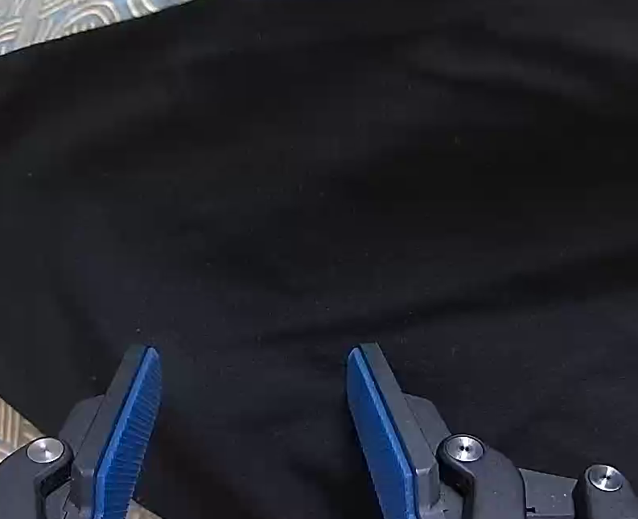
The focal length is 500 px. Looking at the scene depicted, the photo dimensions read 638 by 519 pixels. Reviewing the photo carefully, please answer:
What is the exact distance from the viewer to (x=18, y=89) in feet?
0.67

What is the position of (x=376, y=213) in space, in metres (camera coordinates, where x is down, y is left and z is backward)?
(-0.013, -0.017, -0.143)

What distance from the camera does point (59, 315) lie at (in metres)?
0.19

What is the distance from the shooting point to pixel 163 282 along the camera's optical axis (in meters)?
0.17

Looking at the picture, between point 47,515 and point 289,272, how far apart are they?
4.09 inches

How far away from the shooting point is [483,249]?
0.422ft

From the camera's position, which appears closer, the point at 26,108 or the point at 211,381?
the point at 211,381

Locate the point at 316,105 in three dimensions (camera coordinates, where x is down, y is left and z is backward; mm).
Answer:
(-47, 0, -150)

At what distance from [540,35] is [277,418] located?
13.2 centimetres

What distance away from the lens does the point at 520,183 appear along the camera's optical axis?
125 mm

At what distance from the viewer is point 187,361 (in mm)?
158

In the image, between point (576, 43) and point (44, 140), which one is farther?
point (44, 140)

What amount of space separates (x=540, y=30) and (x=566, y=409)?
0.326 ft

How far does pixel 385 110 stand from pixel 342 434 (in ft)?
0.30

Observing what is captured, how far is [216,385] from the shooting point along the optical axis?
0.15 metres

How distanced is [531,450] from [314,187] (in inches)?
3.81

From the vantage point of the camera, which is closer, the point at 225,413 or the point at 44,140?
the point at 225,413

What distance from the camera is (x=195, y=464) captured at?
14.8cm

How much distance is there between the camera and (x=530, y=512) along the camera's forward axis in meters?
0.07

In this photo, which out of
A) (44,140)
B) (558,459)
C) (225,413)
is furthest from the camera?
(44,140)

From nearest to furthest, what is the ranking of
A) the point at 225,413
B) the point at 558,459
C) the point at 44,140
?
the point at 558,459 → the point at 225,413 → the point at 44,140

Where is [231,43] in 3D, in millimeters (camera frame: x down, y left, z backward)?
(-75, 29, -161)
